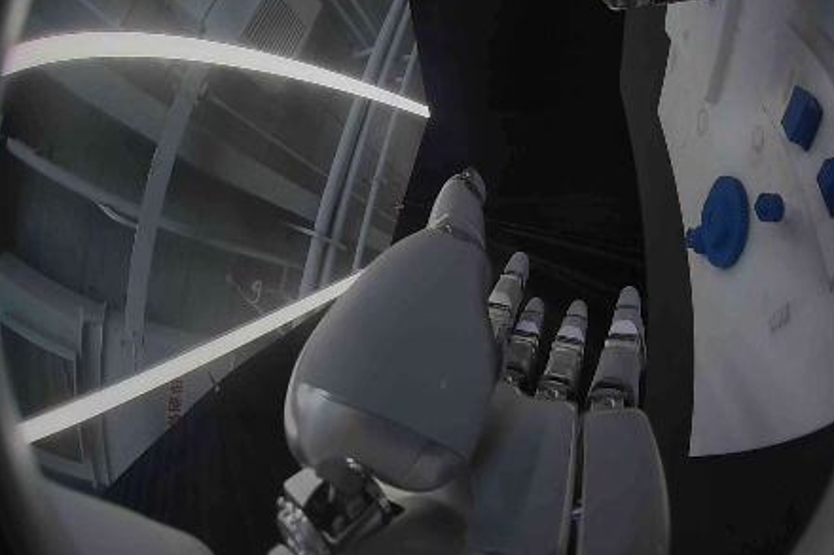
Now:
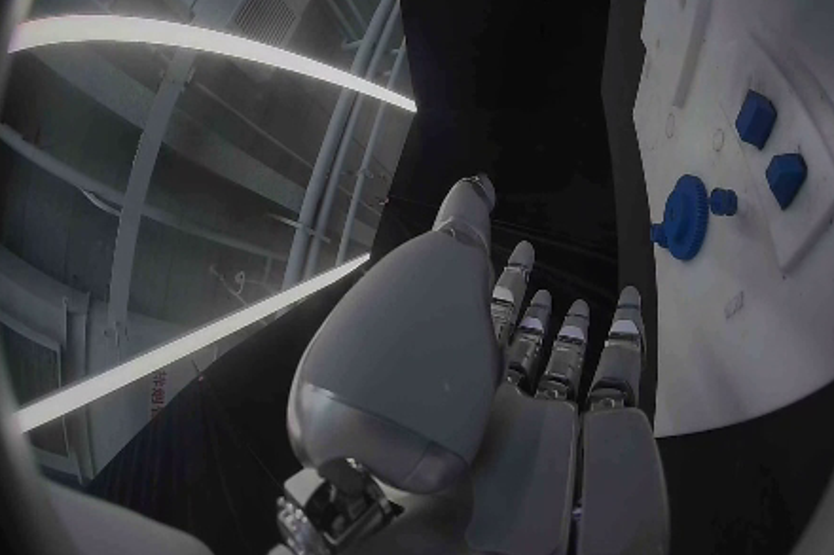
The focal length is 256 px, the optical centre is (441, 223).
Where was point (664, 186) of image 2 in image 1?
[698, 187]
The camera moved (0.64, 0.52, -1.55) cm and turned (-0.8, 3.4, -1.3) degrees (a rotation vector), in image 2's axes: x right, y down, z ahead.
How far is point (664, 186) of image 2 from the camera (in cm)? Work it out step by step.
In image 1: (698, 187)
Lens distortion: too large to triangulate
Estimated depth ≈ 18.1 cm
